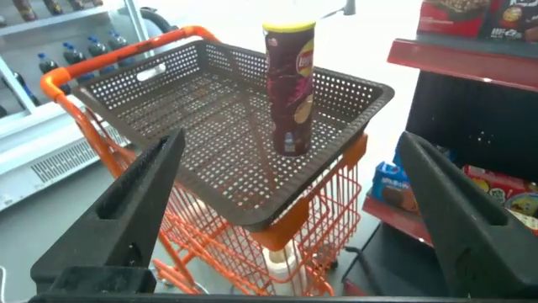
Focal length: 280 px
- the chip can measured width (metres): 0.07
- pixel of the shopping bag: Not in frame
